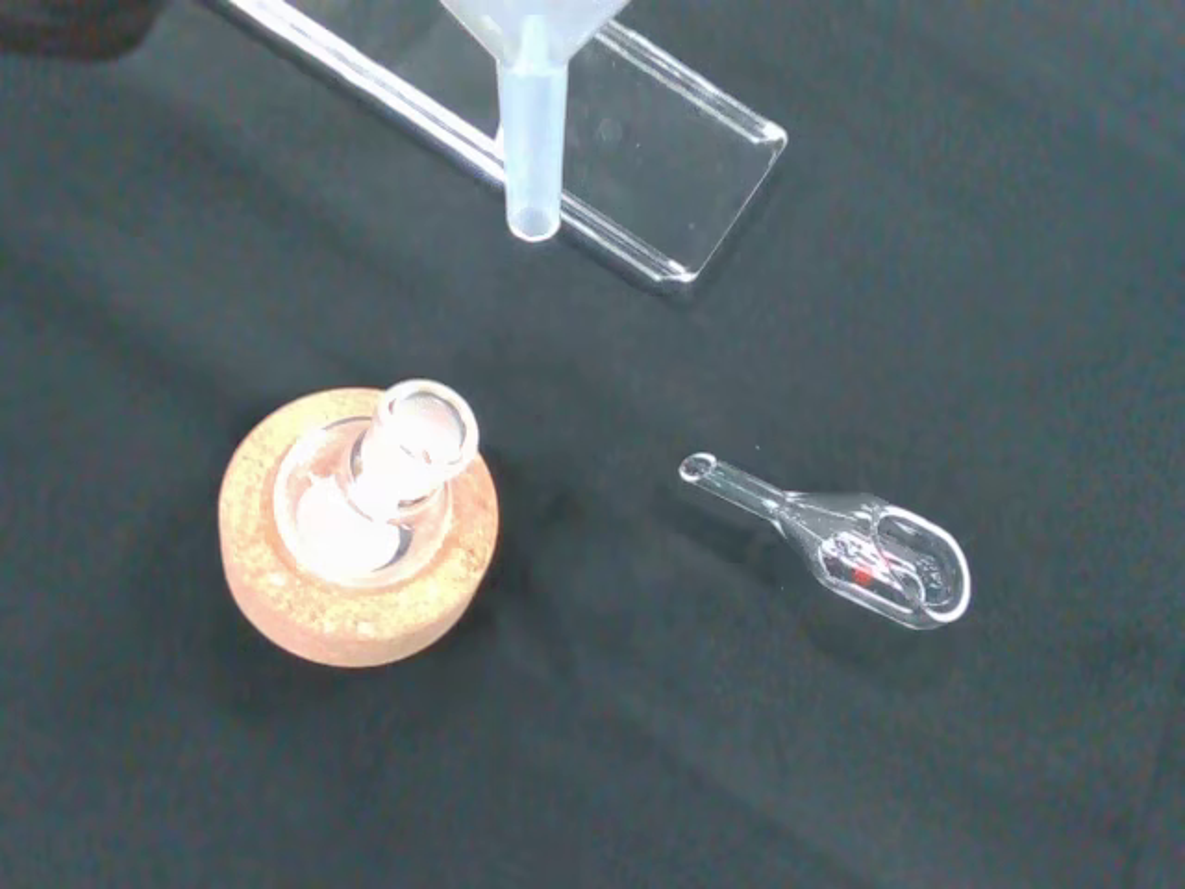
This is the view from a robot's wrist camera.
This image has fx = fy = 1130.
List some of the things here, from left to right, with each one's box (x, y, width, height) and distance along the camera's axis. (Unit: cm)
clear glass tray: [207, 0, 580, 291], 46.0 cm
glass weighing funnel: [680, 454, 290, 176], 39.1 cm

